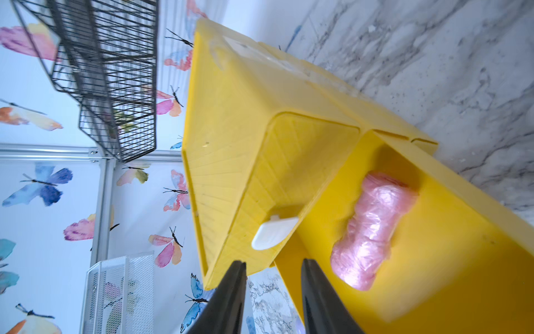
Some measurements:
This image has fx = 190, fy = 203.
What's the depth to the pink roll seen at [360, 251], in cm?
16.8
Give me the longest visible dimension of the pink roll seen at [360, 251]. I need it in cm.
10.0
